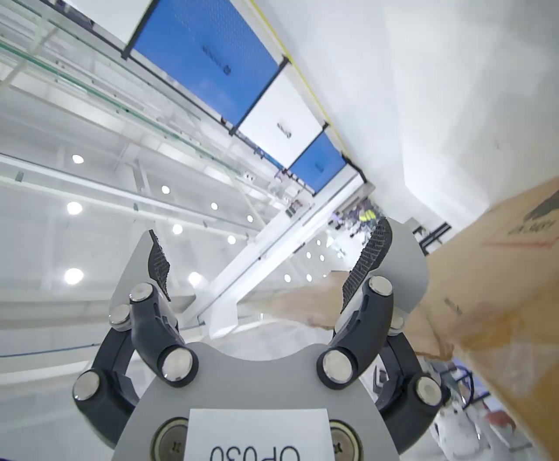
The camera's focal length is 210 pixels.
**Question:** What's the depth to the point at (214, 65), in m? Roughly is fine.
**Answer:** Estimated at 2.28 metres.

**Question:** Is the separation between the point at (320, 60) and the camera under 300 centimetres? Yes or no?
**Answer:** yes

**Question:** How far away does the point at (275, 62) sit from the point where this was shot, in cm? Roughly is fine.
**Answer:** Its depth is about 256 centimetres.

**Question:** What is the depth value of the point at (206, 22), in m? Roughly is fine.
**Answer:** It's 1.98 metres away.

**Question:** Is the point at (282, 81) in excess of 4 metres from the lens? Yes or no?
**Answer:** no

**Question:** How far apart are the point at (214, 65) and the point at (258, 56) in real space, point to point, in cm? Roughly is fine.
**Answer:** My estimate is 56 centimetres.

